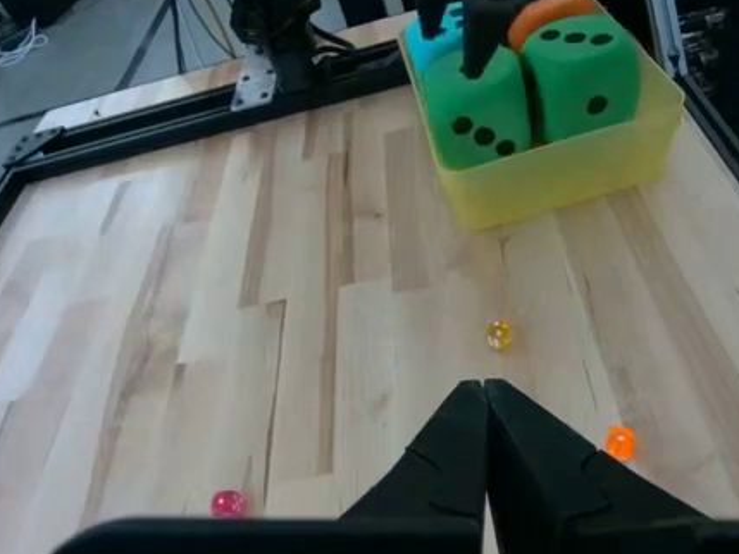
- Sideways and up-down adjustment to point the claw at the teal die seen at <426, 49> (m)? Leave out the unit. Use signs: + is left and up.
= (0.02, 0.10)
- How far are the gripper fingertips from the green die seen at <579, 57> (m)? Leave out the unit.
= 0.36
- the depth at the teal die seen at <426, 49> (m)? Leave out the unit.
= 0.48
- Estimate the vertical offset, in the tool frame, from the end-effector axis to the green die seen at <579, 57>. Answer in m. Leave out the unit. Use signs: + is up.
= 0.08
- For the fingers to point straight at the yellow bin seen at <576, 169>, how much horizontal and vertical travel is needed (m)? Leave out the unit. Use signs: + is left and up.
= (-0.10, 0.01)
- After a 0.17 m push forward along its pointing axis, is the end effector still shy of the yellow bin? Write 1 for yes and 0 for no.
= 1
